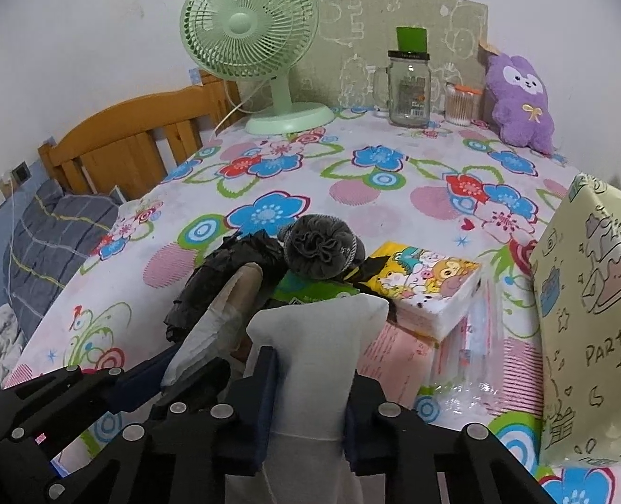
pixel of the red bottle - no red bottle visible
